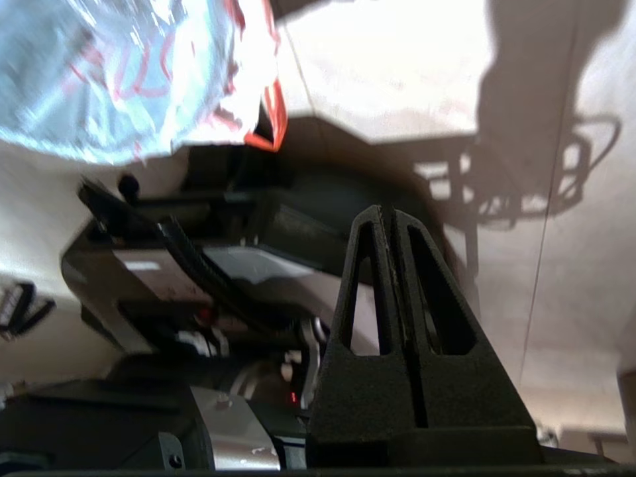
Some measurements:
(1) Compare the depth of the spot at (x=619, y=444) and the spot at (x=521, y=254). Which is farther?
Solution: the spot at (x=619, y=444)
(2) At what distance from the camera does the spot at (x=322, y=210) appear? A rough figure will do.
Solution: 443 millimeters
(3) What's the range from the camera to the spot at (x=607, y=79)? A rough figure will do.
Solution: 432 millimeters
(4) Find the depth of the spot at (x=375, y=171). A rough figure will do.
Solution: 602 millimeters
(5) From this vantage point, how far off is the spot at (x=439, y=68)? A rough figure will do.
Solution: 473 millimeters
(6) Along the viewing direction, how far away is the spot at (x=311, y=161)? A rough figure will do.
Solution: 617 millimeters
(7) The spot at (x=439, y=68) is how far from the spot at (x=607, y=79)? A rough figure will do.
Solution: 179 millimeters
